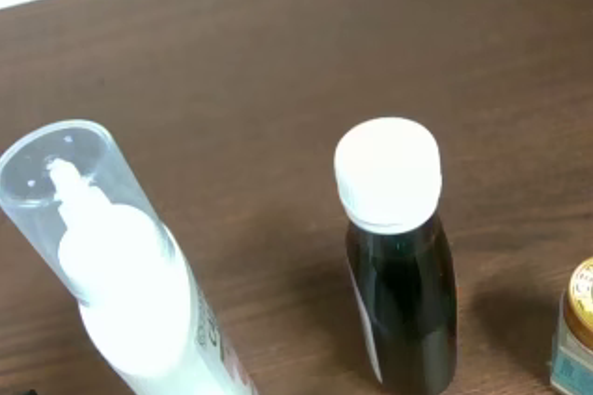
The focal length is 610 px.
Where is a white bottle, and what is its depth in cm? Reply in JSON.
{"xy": [68, 192], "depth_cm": 14.1}
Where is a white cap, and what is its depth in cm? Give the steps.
Pixel: (386, 151)
Endpoints: (378, 120), (400, 232)
Size in pixels = √((400 − 378)² + (232 − 120)²) = 114 px
True size ≈ 3.4 cm
Distance from the camera = focal length × true size ÷ size in pixels = 610 × 3.4 ÷ 114 = 18.2 cm
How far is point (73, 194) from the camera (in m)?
0.142
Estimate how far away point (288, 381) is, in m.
0.251
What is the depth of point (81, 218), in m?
0.144
